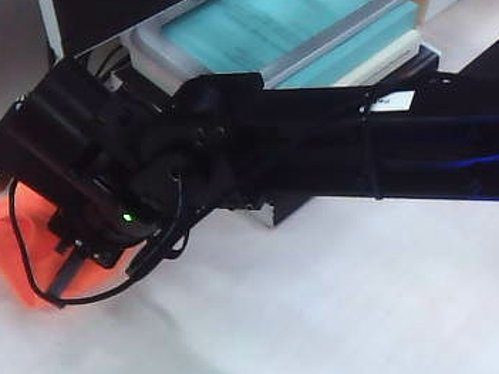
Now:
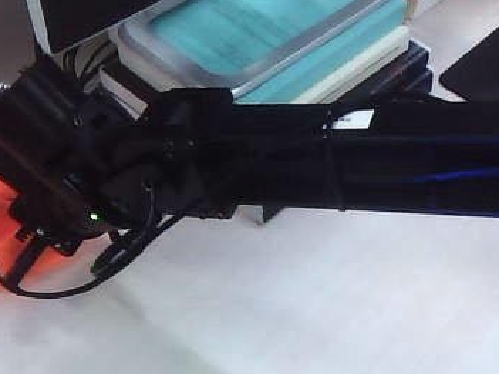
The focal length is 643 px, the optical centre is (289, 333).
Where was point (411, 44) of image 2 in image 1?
[422, 48]
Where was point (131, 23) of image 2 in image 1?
[144, 28]
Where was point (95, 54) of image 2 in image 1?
[107, 60]
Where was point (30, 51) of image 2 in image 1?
[43, 60]
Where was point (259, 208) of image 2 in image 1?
[270, 211]
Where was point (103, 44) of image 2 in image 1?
[114, 50]
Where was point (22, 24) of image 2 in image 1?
[35, 29]
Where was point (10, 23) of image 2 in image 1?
[24, 28]
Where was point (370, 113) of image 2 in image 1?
moved
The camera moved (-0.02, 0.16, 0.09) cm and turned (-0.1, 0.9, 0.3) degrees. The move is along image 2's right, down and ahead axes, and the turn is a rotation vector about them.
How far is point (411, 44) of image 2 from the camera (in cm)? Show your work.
Match in image 1: (422, 48)
Lens distortion: small
Corrected for the turn = (422, 48) rotated by (0.1, -0.9, -0.3) degrees = (410, 47)
Shift in y = 47 - 44 = 3 px, too small to triangulate
Depth: about 71.2 cm
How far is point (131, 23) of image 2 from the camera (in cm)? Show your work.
Match in image 1: (144, 28)
Lens distortion: small
Corrected for the turn = (144, 28) rotated by (0.1, -0.9, -0.3) degrees = (132, 26)
Shift in y = 26 - 23 = 3 px, too small to triangulate
Depth: about 59.4 cm
